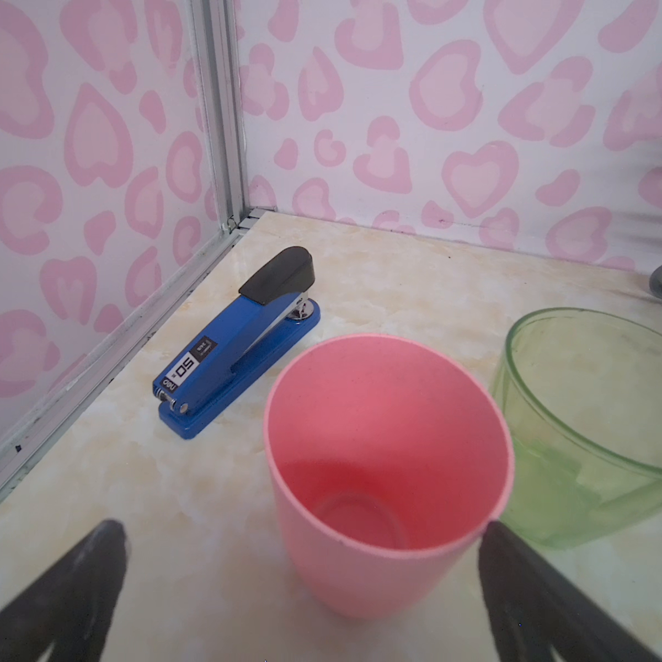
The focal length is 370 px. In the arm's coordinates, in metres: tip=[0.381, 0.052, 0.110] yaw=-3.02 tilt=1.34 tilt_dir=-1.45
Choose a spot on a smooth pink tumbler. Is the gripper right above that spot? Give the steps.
Smooth pink tumbler: pixel (386, 437)
Spot straight below the gripper: (291, 652)
Offset right in the image: about 0.045 m
Offset up in the image: about 0.067 m
Image right, in the arm's axes = (cos(yaw), sin(yaw)) = (cos(-3.02), sin(-3.02)) = (-0.993, -0.121)
Image up, in the arm's axes = (-sin(yaw), cos(yaw)) = (0.121, -0.993)
Move = offset right * image right + offset up * image up = 0.045 * (-0.993, -0.121) + 0.067 * (0.121, -0.993) = (-0.037, -0.072) m
Target = tip + move = (0.381, 0.052) + (-0.037, -0.072) = (0.344, -0.020) m
Distance to move = sqrt((-0.037)^2 + (-0.072)^2) = 0.081 m
Lined up (within 0.02 m)? 0.081 >= 0.02, so no
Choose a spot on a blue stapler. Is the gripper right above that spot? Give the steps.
Blue stapler: pixel (273, 313)
Spot straight below the gripper: (291, 652)
Offset right in the image: about -0.013 m
Offset up in the image: about 0.171 m
Image right, in the arm's axes = (cos(yaw), sin(yaw)) = (cos(-3.02), sin(-3.02)) = (-0.993, -0.121)
Image up, in the arm's axes = (-sin(yaw), cos(yaw)) = (0.121, -0.993)
Move = offset right * image right + offset up * image up = -0.013 * (-0.993, -0.121) + 0.171 * (0.121, -0.993) = (0.034, -0.168) m
Target = tip + move = (0.381, 0.052) + (0.034, -0.168) = (0.415, -0.116) m
Distance to move = sqrt(0.034^2 + (-0.168)^2) = 0.171 m
Lined up (within 0.02 m)? 0.171 >= 0.02, so no
